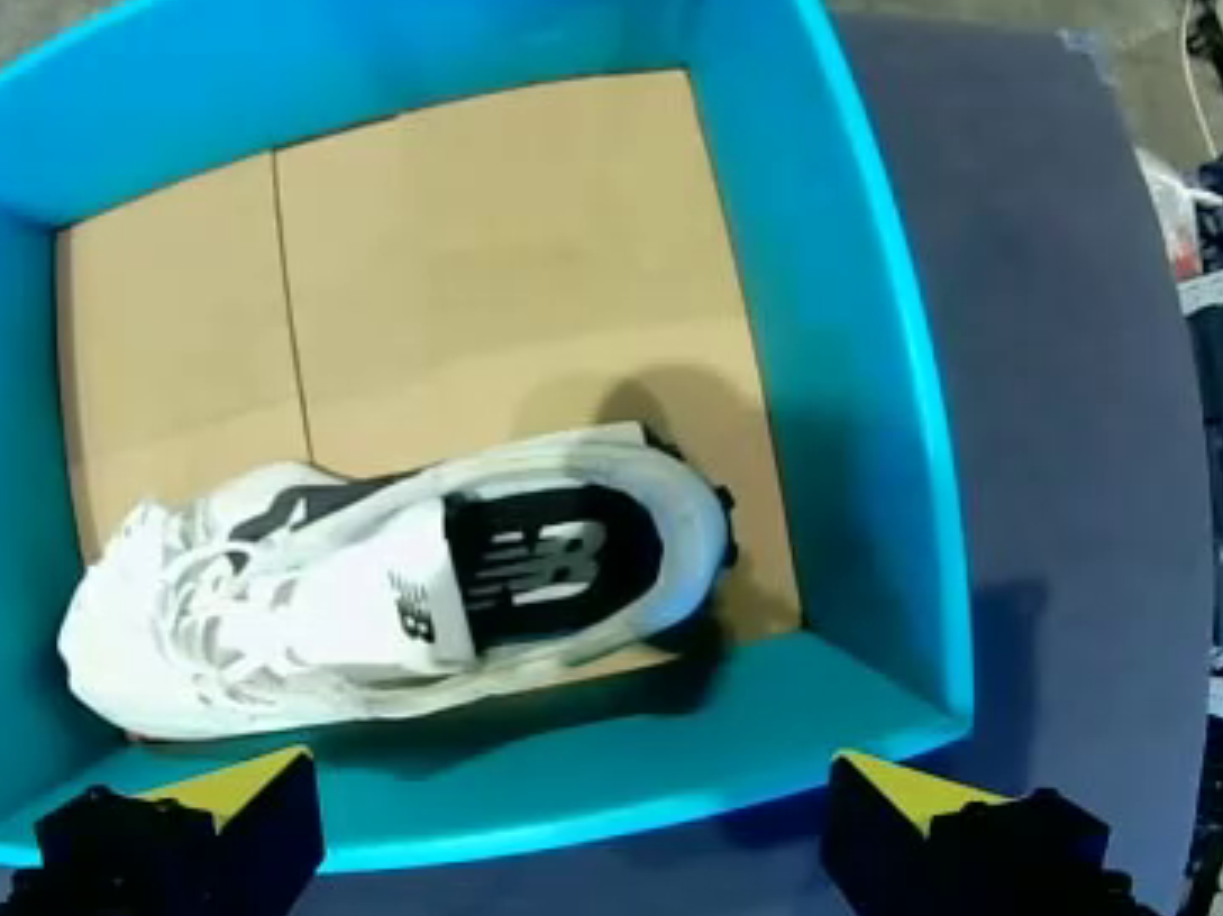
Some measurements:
- depth of the shoe at column 294, row 601
(in m) Digits only.
= 0.229
- I'd like to know the width of the shoe at column 294, row 601. (in m) Digits only.
= 0.080
